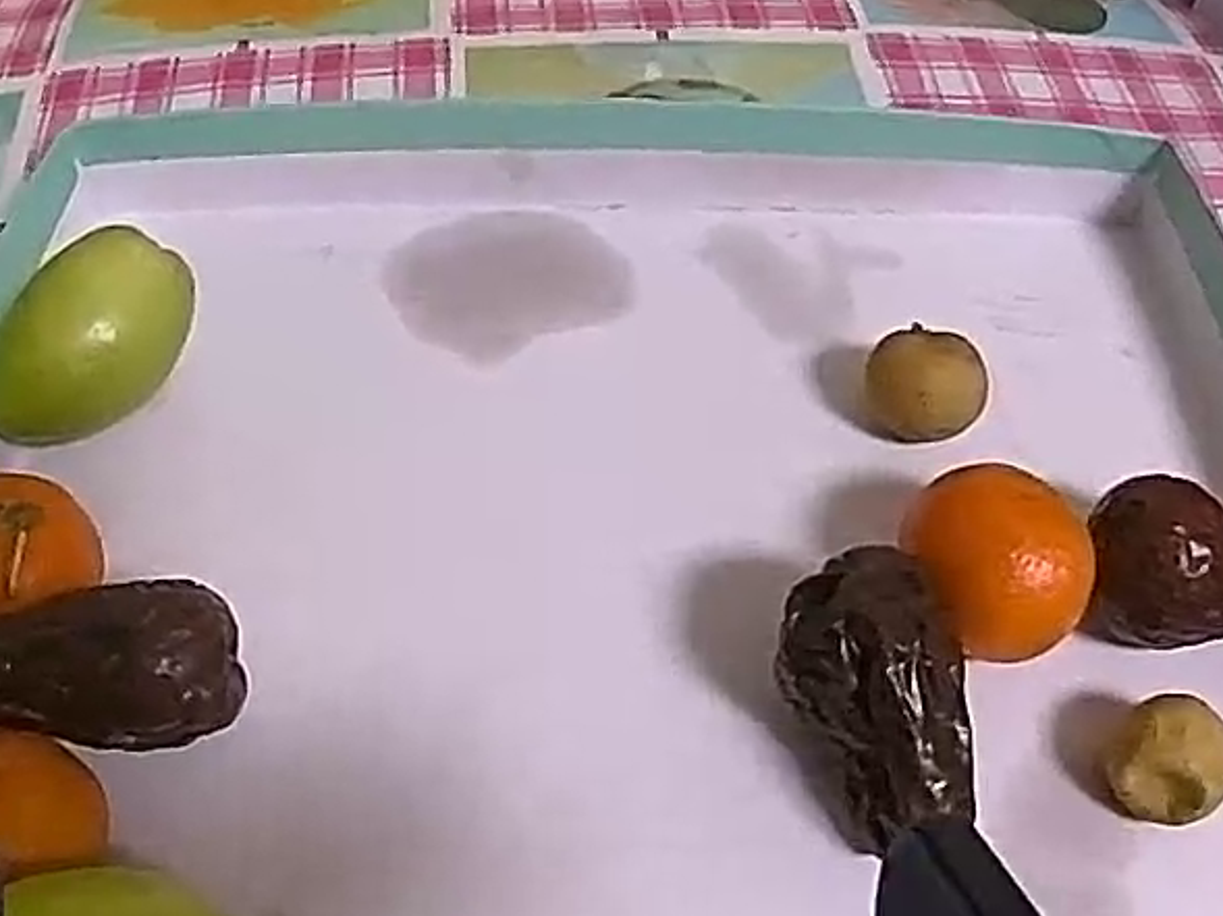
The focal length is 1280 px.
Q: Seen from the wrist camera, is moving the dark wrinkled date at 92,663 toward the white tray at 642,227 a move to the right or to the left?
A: right
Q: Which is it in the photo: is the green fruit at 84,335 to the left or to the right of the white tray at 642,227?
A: left
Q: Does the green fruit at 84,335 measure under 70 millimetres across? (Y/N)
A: Y
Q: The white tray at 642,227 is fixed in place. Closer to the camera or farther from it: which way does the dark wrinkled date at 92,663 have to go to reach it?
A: farther
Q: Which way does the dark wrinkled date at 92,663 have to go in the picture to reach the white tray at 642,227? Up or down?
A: up
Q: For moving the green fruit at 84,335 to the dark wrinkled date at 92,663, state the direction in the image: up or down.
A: down
